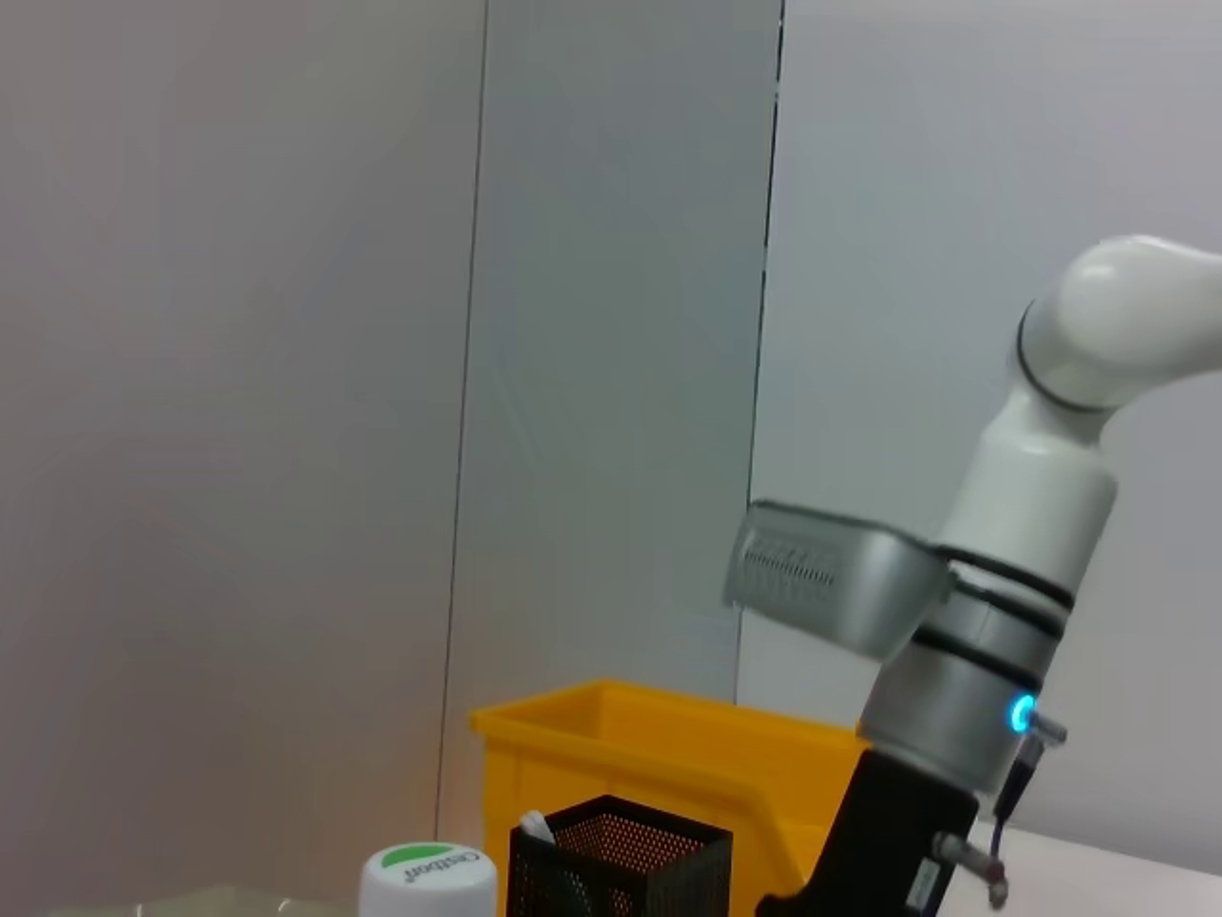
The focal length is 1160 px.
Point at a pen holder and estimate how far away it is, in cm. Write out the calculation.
Position in the image: (621, 870)
Opposite edges: (508, 856), (732, 856)
Apparent span = 732 − 508 = 224 px
True span ≈ 9.9 cm
Depth = focal length × true span / apparent span = 1160 × 9.9 / 224 = 51.3 cm
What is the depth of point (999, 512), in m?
0.450
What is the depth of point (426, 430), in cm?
68.9
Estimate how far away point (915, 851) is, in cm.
42.1
